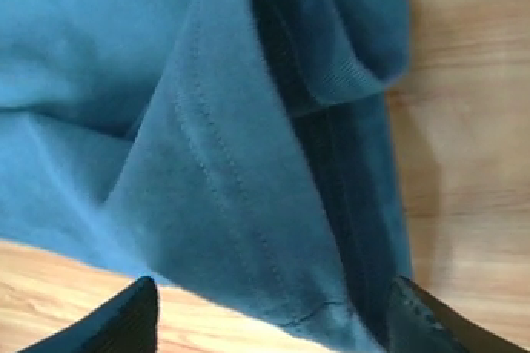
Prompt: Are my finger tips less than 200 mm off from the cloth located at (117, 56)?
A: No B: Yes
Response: B

